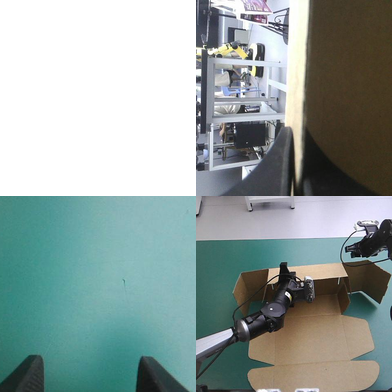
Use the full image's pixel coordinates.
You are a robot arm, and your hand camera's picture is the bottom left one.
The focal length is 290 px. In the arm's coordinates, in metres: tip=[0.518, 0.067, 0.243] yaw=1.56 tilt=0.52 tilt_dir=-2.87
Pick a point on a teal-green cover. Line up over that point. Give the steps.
Teal-green cover: at (135, 261)
Where the gripper would land: (112, 357)
Offset right in the image ≈ 0.022 m
Offset up in the image ≈ 0.092 m
Image right, in the arm's axes = (cos(yaw), sin(yaw)) = (cos(1.56), sin(1.56)) = (0.011, 1.000)
Image up, in the arm's axes = (-sin(yaw), cos(yaw)) = (-1.000, 0.011)
Move = offset right × image right + offset up × image up = 0.022 × (0.011, 1.000) + 0.092 × (-1.000, 0.011) = (-0.092, 0.023) m
Goal = tip + move = (0.518, 0.067) + (-0.092, 0.023) = (0.426, 0.090) m
Distance to move = √((-0.092)² + 0.023²) = 0.095 m
Lined up to begin with (within 0.02 m)? 0.095 ≥ 0.02, so no
